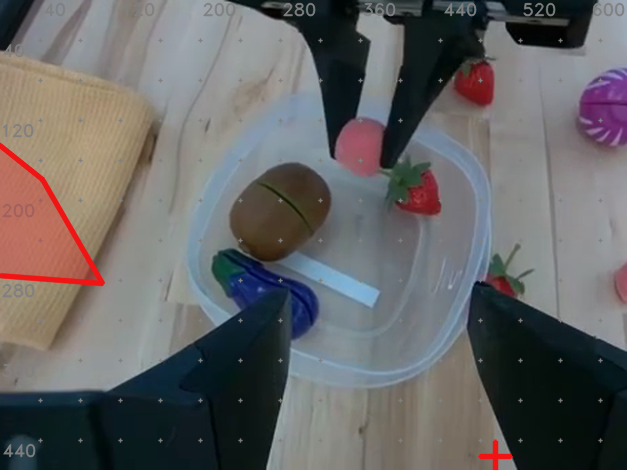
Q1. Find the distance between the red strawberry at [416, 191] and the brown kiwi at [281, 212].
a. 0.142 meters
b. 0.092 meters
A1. b. 0.092 meters

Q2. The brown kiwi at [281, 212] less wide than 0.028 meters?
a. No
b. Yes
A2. a. No

